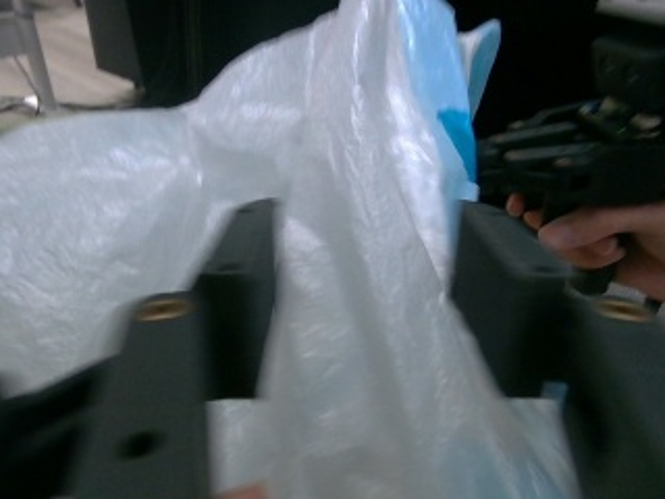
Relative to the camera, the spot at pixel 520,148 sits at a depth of 22.5 centimeters.
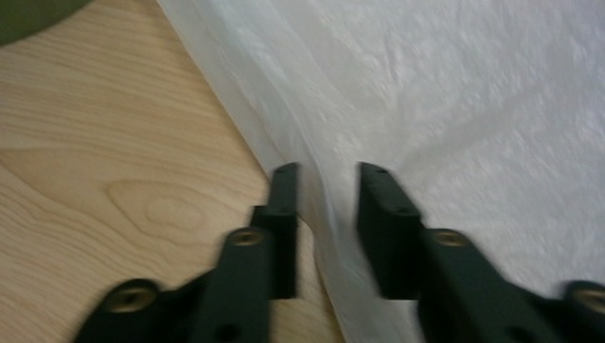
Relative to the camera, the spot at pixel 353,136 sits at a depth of 11.7 centimeters.
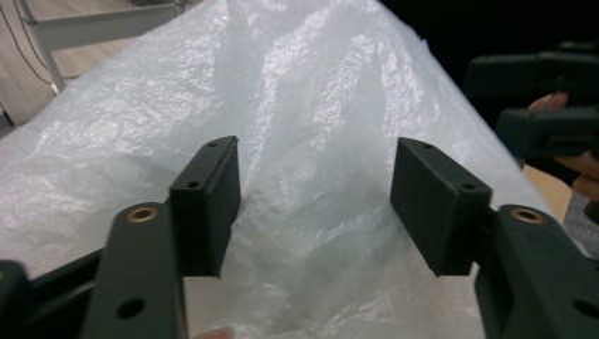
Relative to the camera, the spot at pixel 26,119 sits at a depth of 147.3 centimeters.
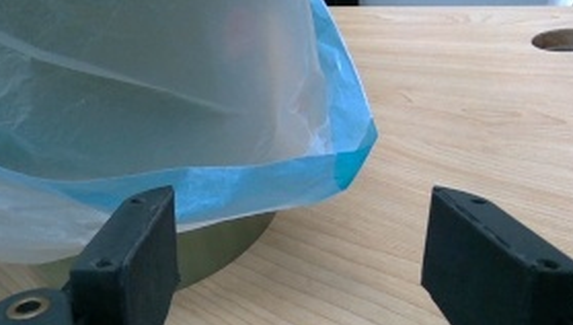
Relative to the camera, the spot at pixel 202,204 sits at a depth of 17.3 centimeters.
